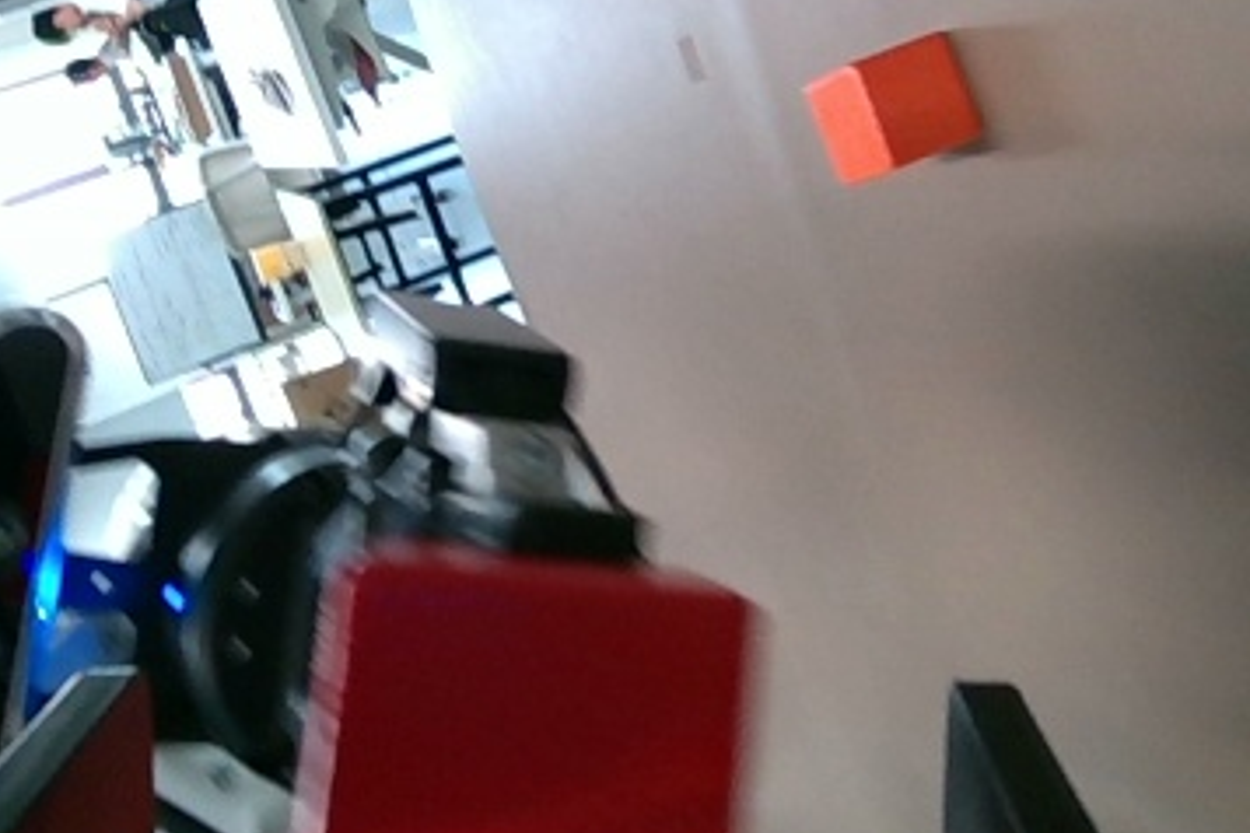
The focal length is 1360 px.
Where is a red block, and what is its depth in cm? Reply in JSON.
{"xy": [898, 106], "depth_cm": 57.4}
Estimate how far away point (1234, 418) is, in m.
0.502
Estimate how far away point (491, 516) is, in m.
0.222
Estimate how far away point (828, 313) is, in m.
0.789
